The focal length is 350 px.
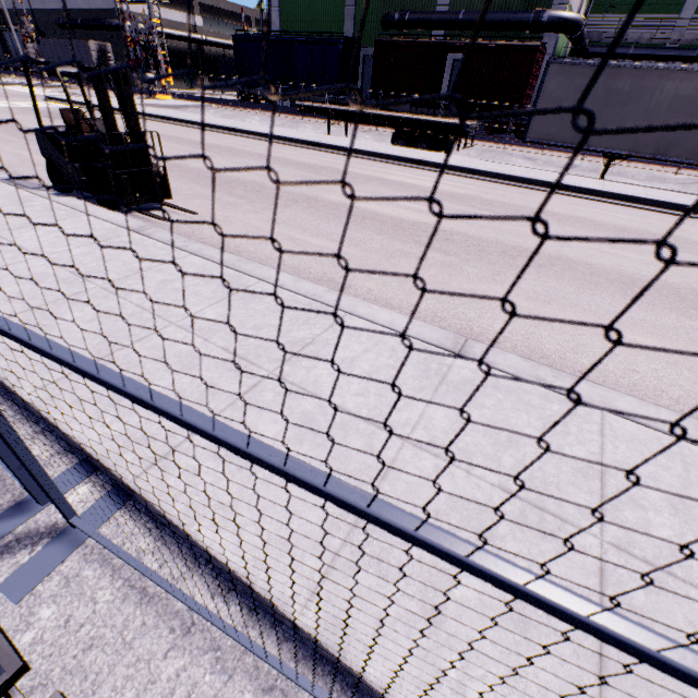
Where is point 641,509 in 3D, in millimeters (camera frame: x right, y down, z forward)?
(1845, 1014, 2199)

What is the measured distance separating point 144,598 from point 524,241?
7.98 metres

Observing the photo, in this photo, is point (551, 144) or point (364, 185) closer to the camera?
point (364, 185)

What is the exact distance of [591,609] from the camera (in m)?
0.45

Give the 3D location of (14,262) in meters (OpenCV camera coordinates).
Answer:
(-4.03, -1.04, 4.20)

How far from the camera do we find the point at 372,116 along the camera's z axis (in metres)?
18.0

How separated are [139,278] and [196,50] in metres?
65.3

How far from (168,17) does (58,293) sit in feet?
208

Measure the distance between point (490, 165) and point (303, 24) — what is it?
97.5 feet

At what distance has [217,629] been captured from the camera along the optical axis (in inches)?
65.9

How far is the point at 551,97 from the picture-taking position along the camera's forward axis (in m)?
13.9

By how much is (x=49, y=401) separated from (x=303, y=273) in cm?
341

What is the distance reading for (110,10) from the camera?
41.7 meters

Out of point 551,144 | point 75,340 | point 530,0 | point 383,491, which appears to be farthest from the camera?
point 530,0

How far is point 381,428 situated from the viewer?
2.57 metres

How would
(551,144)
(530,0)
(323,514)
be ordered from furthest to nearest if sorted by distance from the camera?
(530,0) > (551,144) > (323,514)

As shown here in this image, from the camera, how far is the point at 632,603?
177 cm

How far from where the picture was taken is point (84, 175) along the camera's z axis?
6789mm

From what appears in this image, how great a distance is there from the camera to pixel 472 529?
202 cm

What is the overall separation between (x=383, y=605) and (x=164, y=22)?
218 ft

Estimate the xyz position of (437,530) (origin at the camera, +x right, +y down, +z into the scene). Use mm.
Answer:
(132, 270, 518)

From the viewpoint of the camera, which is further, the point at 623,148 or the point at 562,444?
the point at 623,148
